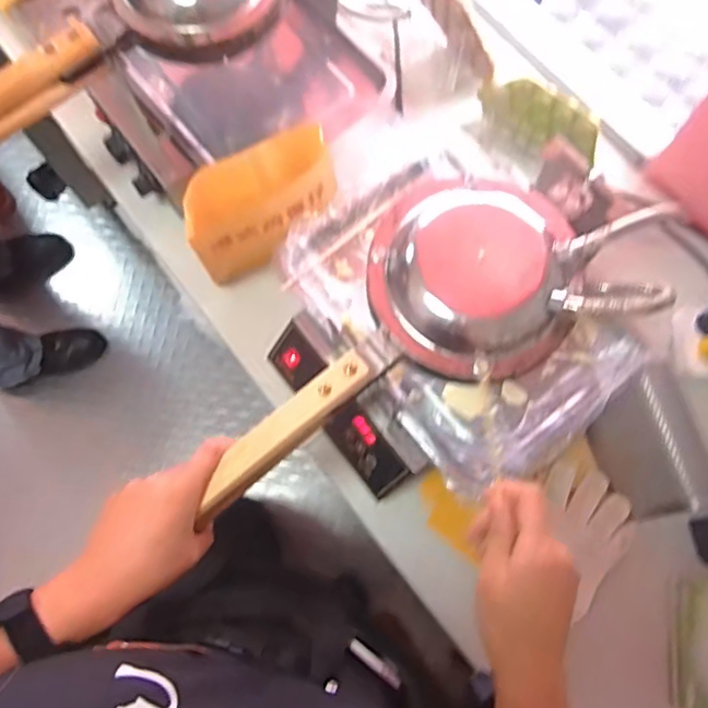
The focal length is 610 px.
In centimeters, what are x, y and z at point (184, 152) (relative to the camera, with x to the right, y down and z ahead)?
(-21.1, -25.0, 75.8)

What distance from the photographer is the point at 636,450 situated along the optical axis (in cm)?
72.1

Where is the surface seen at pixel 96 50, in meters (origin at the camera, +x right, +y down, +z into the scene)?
(-0.267, -0.314, 0.634)

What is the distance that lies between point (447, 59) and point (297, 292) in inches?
16.32

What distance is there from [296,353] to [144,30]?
1.247 ft

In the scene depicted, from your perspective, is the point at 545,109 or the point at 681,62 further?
the point at 681,62

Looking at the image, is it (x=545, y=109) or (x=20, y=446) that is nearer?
(x=545, y=109)

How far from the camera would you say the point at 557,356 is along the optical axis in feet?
2.181

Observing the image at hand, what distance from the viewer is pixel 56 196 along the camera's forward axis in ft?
5.646

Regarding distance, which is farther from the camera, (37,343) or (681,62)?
(681,62)

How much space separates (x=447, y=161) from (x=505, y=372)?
29.6 cm

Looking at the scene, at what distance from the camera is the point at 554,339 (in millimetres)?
538

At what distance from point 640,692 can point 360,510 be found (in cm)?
36.9

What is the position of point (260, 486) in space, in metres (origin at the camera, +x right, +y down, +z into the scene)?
(-0.228, 0.324, 1.495)

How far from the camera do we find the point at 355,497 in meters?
0.720

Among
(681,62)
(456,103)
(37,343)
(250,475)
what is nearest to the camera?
(250,475)

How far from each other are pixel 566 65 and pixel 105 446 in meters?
1.342

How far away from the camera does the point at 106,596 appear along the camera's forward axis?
435 mm

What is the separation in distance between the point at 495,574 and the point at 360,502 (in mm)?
312

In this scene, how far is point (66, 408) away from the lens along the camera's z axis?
1.561 m

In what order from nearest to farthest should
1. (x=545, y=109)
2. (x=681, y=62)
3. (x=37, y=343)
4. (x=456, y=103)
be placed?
(x=545, y=109) → (x=456, y=103) → (x=37, y=343) → (x=681, y=62)

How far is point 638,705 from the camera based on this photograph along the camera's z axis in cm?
67.7

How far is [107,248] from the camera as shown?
1.653 m
